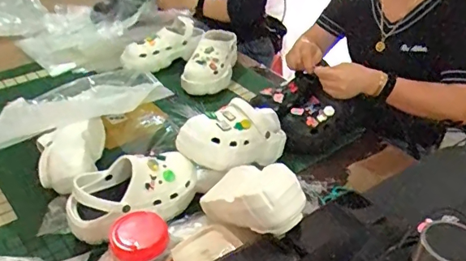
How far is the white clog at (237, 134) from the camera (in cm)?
97.0
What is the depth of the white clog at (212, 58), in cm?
132.9
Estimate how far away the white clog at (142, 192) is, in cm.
86.4
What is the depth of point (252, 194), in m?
0.753
